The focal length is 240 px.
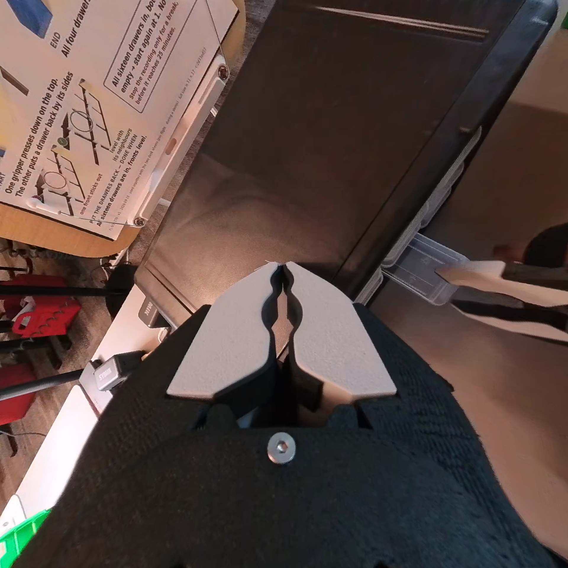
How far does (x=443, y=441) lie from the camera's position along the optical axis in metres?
0.054

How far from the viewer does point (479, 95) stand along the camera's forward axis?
11.2 cm

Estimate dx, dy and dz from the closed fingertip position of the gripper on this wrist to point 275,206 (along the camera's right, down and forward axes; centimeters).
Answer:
(-0.5, -4.0, 1.0)

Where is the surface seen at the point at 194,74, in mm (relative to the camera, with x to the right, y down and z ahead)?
(-94, -221, 251)

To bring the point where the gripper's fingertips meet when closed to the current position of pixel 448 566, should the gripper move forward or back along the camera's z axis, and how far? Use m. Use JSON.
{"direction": "back", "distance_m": 0.107}

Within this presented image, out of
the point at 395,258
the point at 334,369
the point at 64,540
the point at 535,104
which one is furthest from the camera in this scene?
the point at 535,104

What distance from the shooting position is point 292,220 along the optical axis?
5.81 inches

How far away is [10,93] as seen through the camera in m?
0.192

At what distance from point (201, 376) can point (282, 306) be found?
0.082 meters

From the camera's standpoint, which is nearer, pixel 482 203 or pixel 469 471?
pixel 469 471

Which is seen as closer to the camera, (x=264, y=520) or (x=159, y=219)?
(x=264, y=520)

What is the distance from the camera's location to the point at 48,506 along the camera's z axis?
582 millimetres

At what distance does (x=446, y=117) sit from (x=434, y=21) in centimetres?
5.3

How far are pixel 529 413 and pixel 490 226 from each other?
0.680 ft

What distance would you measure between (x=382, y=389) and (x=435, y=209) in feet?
0.865

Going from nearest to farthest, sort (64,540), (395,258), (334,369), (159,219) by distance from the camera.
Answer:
(64,540)
(334,369)
(395,258)
(159,219)

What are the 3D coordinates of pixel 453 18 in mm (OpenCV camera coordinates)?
(85, -133, 119)

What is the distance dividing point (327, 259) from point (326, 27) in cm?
14.6

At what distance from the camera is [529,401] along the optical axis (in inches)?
10.01

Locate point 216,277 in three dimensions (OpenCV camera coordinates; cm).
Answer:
(-4.7, -0.4, 16.7)

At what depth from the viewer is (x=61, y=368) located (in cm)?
185.0

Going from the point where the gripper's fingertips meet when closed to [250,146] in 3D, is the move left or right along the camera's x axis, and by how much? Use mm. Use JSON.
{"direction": "left", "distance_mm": 22}

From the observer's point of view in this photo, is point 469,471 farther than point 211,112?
No

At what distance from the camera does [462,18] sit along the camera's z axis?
0.386ft

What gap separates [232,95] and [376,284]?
19.7 cm

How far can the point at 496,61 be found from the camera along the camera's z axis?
111mm

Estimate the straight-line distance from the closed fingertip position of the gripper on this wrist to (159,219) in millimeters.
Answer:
1600
